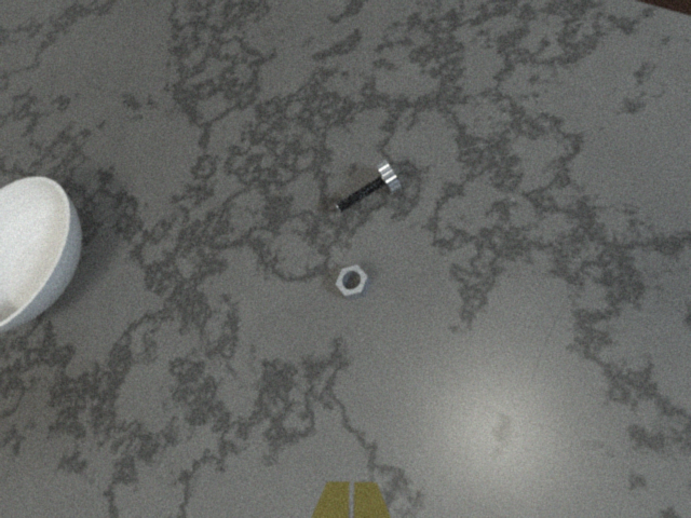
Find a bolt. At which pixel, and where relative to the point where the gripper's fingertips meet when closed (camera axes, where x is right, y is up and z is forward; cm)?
[373, 187], offset (1.4, 9.6, 16.3)

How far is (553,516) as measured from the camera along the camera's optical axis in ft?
0.663

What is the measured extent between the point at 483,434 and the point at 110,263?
271 mm

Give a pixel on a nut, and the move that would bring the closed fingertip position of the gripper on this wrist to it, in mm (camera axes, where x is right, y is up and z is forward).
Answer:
(348,276), offset (0, 46, 156)

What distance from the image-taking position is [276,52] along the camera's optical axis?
377 millimetres

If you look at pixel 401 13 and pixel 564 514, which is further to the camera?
pixel 401 13

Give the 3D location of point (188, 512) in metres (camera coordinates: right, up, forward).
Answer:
(-0.082, -0.131, 0.257)

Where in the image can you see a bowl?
(35, 248)

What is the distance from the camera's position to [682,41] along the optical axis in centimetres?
26.4

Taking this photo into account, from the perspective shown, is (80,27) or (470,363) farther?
(80,27)

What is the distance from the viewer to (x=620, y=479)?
19.9 cm

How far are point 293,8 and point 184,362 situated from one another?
0.283m

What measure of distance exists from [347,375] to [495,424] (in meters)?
0.076

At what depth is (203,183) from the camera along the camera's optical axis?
34.9 cm

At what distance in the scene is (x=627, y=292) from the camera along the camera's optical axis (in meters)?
0.225

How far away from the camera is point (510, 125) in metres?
0.281

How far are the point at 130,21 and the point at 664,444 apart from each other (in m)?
0.524

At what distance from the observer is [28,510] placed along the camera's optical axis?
0.292m

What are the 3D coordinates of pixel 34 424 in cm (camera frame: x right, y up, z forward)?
(-19.9, -10.6, 31.6)

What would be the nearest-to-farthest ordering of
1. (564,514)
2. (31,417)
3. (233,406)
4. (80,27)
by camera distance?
(564,514) → (233,406) → (31,417) → (80,27)
